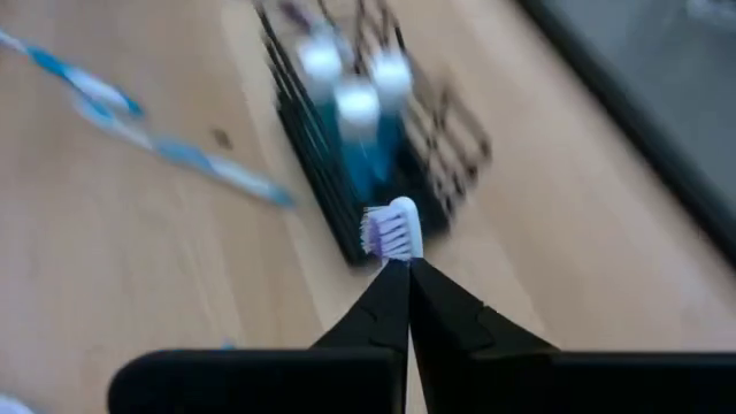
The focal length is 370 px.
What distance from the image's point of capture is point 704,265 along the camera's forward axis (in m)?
0.28

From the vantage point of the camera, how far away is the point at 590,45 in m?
0.36

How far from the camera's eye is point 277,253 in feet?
0.85

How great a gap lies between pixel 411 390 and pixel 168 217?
0.666ft

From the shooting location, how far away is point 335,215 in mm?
258

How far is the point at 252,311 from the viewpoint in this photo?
241 mm

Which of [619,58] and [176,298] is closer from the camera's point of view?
[176,298]

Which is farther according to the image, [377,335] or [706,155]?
[706,155]

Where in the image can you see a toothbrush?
[391,228]

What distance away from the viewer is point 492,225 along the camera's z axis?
28.0cm

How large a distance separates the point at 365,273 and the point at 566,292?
14.3 centimetres

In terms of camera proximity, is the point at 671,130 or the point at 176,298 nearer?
the point at 176,298

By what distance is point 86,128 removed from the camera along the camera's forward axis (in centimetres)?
29.3

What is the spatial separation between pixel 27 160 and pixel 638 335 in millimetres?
459

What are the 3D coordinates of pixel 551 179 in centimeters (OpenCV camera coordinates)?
(14.8, -2.4, 30.2)

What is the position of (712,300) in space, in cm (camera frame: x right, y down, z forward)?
(24.7, 6.6, 26.6)

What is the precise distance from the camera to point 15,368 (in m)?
0.22

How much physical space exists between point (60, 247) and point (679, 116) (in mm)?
514
